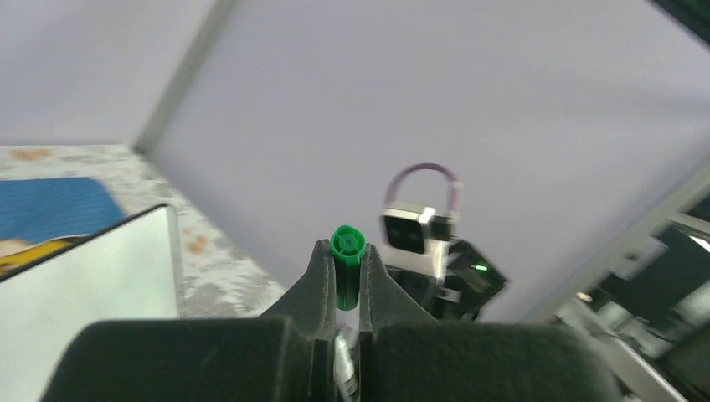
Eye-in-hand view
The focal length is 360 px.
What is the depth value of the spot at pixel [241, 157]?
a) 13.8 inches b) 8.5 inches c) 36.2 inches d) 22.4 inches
c
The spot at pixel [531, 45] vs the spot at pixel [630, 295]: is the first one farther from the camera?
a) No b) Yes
a
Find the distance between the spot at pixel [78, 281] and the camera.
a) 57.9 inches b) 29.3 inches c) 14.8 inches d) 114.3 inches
c
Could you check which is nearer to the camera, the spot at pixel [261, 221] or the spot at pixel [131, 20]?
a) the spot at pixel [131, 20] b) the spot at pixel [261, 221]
a
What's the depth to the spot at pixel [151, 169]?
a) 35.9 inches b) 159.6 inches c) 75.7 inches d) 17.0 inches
a
